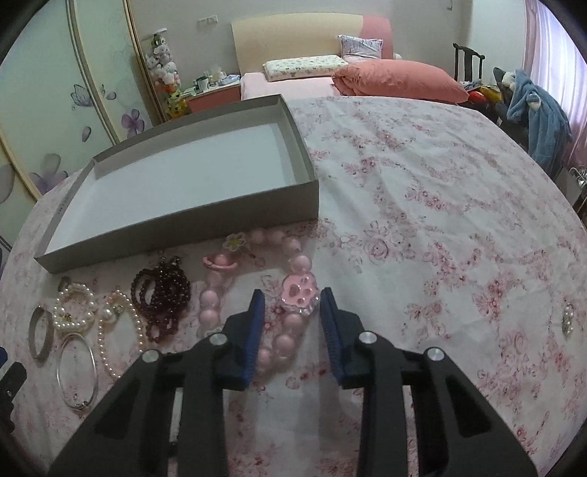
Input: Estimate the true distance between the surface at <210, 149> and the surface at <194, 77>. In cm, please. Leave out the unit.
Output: 209.9
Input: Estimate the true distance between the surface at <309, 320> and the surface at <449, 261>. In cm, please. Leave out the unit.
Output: 10.6
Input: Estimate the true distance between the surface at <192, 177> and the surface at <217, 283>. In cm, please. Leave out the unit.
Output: 13.3
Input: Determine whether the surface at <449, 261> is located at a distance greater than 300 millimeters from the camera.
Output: no
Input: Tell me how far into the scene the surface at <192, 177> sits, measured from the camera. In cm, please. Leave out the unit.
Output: 21.7
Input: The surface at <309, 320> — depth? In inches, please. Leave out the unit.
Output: 4.8
